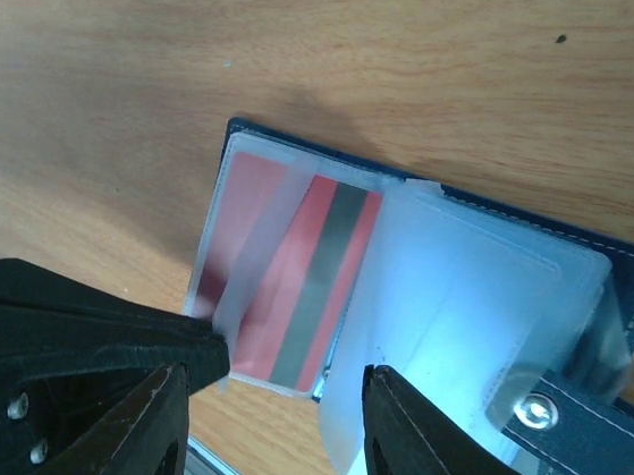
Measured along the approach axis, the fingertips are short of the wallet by 0.070 m.
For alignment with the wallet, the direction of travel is right.
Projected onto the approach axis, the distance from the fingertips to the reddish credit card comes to 0.068 m.
